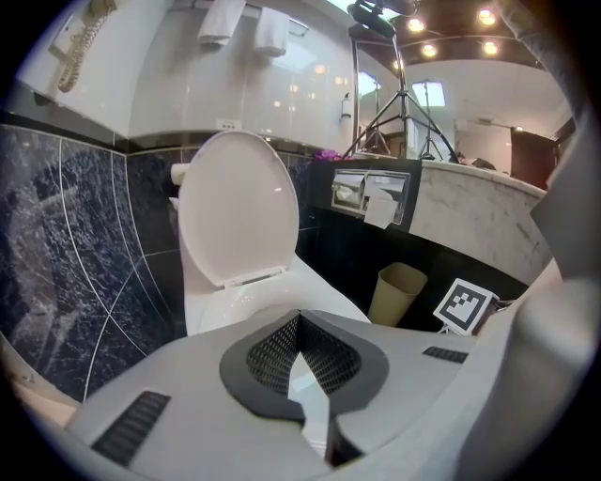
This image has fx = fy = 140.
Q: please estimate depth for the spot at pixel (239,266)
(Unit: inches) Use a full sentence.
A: In this image, the depth of the spot at pixel (239,266) is roughly 15.8 inches.
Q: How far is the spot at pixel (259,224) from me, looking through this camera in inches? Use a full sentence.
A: The camera depth at the spot at pixel (259,224) is 16.7 inches.
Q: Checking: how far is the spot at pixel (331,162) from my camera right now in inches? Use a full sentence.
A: From where the picture was taken, the spot at pixel (331,162) is about 23.2 inches away.
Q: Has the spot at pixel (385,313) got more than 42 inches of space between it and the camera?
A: No
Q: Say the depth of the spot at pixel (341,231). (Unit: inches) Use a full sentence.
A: In this image, the depth of the spot at pixel (341,231) is roughly 40.2 inches.
